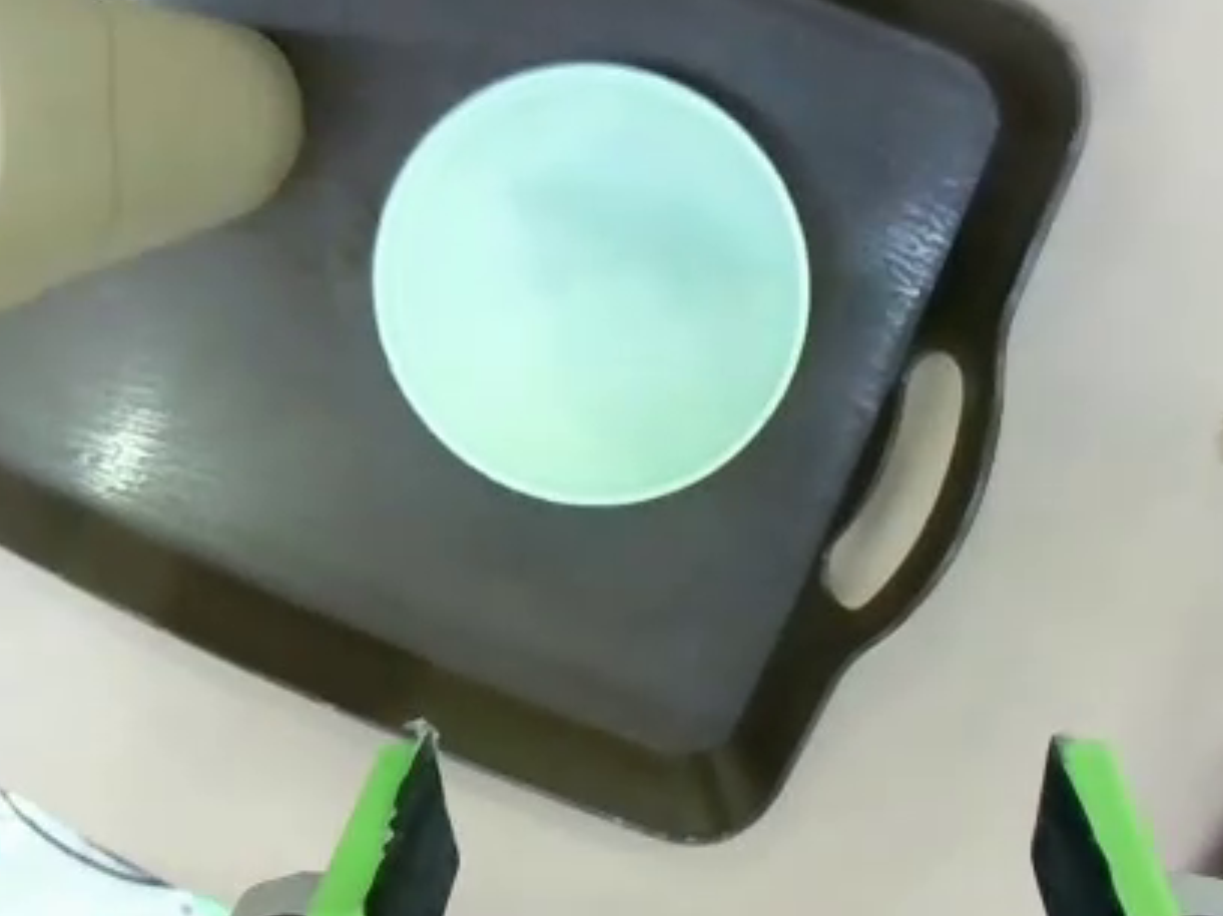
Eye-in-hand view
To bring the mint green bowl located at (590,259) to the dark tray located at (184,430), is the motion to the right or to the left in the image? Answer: left
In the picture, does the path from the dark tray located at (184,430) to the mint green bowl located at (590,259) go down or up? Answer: up
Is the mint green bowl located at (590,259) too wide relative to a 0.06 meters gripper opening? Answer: yes
